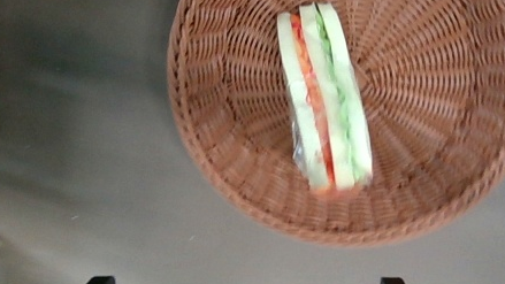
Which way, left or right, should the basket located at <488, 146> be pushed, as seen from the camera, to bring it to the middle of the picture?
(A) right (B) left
B

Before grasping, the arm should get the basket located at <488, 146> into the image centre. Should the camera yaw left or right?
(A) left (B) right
B

